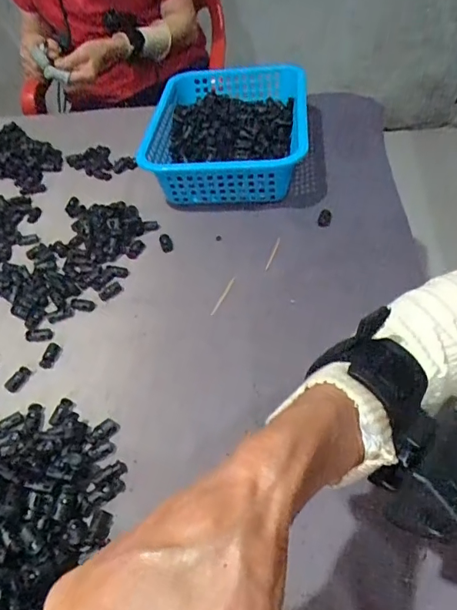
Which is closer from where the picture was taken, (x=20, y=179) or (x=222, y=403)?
(x=222, y=403)

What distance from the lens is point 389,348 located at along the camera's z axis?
24.0 centimetres

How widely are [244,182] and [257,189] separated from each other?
0.022 metres

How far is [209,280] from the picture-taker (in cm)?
56.9

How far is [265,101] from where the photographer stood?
799 mm

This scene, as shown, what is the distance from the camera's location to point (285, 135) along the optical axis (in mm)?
685

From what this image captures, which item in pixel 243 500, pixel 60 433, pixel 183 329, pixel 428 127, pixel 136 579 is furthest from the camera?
pixel 428 127

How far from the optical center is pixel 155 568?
14.7 centimetres

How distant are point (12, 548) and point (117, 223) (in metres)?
0.402

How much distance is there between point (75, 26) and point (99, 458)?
3.085 ft

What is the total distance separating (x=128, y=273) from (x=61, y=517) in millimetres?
294

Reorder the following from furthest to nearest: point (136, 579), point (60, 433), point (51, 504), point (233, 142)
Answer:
point (233, 142), point (60, 433), point (51, 504), point (136, 579)

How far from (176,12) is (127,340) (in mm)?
785

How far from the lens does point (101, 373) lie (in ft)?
1.605

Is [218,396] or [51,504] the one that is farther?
[218,396]

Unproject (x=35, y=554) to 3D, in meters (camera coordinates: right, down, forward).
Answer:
(-0.141, 0.181, 0.350)

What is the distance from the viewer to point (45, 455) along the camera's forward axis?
1.353ft

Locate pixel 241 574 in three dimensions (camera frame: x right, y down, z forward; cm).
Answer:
(0.4, 8.2, 14.6)

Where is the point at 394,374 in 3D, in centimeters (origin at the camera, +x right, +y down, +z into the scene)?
(8.3, 3.5, 24.2)

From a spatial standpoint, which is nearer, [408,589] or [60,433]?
[408,589]

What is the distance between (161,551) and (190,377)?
333 mm

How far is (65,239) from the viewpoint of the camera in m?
0.641

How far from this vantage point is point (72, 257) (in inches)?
24.03
